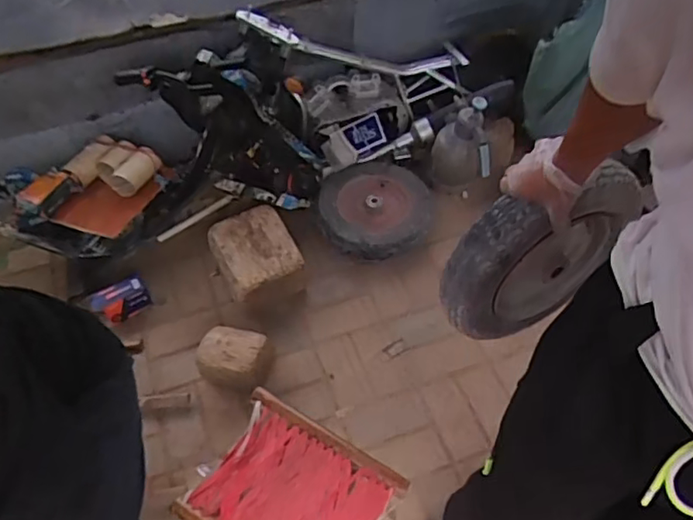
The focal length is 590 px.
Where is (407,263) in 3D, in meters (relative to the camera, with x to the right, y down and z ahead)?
(0.159, 0.010, 1.560)

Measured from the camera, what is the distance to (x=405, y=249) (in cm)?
156.3

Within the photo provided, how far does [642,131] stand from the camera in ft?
2.055

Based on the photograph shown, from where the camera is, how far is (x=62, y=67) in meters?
1.378

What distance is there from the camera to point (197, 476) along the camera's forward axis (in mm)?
1251

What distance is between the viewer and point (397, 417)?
135.7cm

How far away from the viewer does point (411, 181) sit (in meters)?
1.635

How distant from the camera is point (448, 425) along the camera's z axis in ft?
4.390

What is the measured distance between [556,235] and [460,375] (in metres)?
0.648

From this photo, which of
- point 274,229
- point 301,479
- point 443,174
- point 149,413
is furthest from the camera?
point 443,174

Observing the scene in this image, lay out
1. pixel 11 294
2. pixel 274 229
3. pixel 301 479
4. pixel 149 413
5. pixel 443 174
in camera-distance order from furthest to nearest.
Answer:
pixel 443 174 → pixel 274 229 → pixel 149 413 → pixel 301 479 → pixel 11 294

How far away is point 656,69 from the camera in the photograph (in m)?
0.287

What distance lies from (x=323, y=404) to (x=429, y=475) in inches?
10.98

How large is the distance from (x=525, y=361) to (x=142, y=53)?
1.170 meters

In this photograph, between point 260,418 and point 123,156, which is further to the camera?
point 123,156

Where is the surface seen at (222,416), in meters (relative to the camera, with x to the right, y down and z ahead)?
(-0.278, 0.350, 1.323)

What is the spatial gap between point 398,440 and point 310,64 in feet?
3.130

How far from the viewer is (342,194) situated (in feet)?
5.421

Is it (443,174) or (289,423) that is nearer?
(289,423)

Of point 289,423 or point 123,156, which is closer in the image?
point 289,423

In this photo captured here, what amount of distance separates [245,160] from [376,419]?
2.436ft

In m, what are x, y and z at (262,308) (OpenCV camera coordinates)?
(-0.205, 0.117, 1.443)

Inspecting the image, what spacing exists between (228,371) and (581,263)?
0.770 meters
